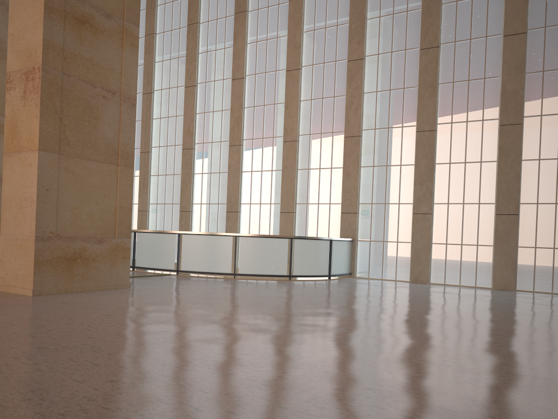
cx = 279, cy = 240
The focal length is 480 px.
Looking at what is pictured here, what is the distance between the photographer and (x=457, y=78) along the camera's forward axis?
1995 cm

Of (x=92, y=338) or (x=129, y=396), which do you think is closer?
(x=129, y=396)

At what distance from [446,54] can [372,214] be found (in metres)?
7.32

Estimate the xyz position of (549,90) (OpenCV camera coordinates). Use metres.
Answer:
(10.22, -5.70, 18.26)

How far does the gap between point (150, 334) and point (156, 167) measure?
22.0 meters

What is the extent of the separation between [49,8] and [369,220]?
48.2 ft

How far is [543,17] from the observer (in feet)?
60.4

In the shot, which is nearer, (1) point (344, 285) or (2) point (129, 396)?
(2) point (129, 396)

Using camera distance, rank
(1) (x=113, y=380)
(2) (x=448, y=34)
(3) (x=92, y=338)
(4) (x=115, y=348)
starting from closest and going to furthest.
(1) (x=113, y=380)
(4) (x=115, y=348)
(3) (x=92, y=338)
(2) (x=448, y=34)

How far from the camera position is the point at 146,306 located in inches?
422

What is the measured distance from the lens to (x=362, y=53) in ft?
71.8

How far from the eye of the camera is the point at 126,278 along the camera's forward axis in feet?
46.4

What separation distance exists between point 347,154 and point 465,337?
14676 mm

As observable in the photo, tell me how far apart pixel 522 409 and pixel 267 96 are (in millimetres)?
21915

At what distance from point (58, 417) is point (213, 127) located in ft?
77.1

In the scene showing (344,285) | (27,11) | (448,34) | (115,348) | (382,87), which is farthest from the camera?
(382,87)

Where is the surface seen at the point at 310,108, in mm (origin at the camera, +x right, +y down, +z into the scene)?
(1518, -6430, 23365)

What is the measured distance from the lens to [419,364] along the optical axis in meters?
6.60

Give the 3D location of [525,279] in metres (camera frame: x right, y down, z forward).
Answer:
(9.47, 1.46, 18.56)

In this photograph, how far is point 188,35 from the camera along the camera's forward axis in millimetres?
27152

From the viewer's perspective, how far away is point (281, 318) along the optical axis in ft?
32.3

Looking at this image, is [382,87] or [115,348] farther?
[382,87]

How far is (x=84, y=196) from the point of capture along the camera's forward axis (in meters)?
12.8
